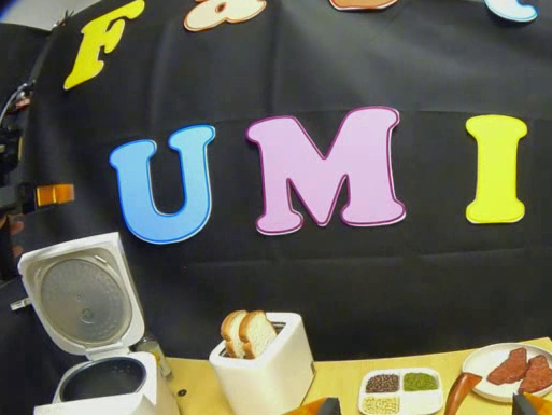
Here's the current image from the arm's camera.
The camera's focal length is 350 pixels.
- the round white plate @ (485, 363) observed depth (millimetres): 529
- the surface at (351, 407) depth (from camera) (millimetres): 532
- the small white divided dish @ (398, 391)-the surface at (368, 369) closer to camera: small white divided dish @ (398, 391)
